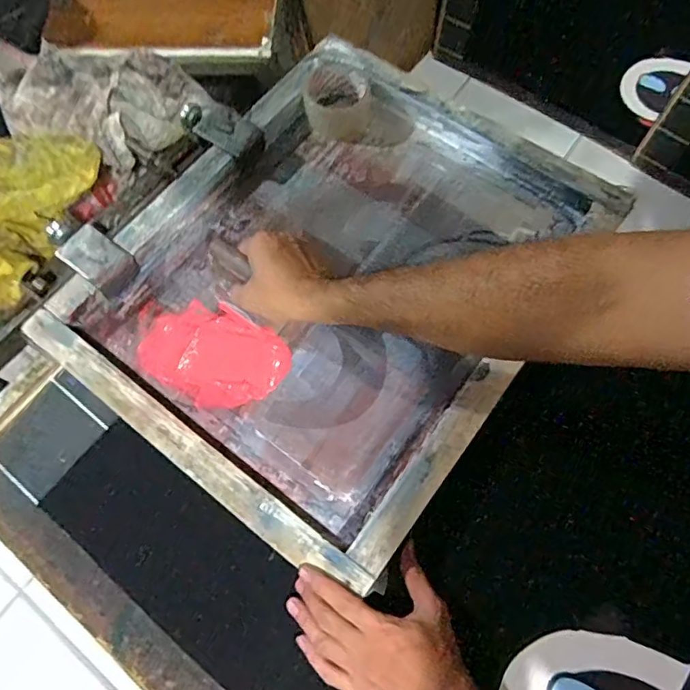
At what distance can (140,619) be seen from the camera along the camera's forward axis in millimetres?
515

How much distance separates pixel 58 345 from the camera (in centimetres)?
58.4

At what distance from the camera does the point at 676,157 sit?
57.94 inches

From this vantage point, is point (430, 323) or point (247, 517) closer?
point (430, 323)

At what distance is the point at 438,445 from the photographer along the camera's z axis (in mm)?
534

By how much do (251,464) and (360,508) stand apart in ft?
0.40

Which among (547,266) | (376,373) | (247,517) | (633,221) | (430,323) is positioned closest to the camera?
(547,266)

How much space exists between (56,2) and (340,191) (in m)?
0.84

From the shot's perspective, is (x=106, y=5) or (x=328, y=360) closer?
(x=328, y=360)

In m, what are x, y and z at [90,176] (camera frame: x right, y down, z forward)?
(-0.330, -0.218, 0.686)

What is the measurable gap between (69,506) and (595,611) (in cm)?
54.0

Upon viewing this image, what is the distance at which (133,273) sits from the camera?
641mm

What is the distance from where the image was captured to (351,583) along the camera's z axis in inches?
19.16

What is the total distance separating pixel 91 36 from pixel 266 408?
3.262 ft

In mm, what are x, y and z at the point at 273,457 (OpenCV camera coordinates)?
(-76, 120, 566)

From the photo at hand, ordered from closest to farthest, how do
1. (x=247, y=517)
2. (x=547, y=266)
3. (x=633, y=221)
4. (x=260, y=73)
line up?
1. (x=547, y=266)
2. (x=247, y=517)
3. (x=260, y=73)
4. (x=633, y=221)

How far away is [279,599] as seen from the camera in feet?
1.70

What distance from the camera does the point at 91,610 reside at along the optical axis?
51.8 centimetres

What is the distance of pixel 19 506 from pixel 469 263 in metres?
0.52

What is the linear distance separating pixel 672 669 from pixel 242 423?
47.2cm

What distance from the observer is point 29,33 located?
1.04 meters

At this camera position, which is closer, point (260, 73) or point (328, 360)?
point (328, 360)

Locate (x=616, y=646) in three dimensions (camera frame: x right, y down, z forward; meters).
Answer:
(0.254, 0.281, 0.494)
